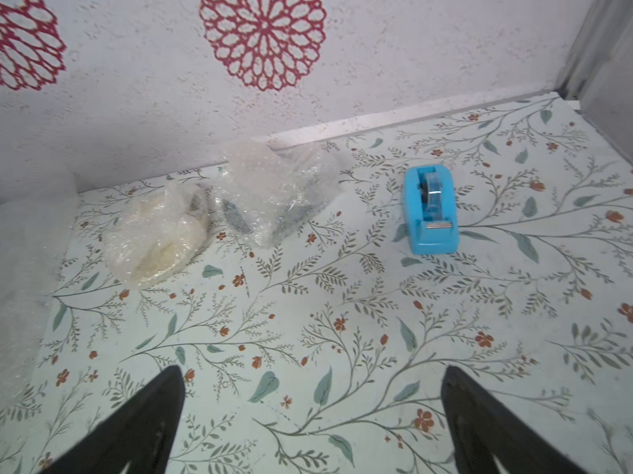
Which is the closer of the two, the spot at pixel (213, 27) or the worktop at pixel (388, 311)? The worktop at pixel (388, 311)
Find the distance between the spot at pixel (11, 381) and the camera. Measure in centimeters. 33.6 cm
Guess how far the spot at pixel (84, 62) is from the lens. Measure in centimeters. 38.5 cm
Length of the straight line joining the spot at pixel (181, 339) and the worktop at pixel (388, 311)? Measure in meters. 0.247 m
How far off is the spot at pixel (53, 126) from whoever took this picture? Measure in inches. 18.0 in
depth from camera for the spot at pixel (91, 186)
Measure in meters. 0.559 m
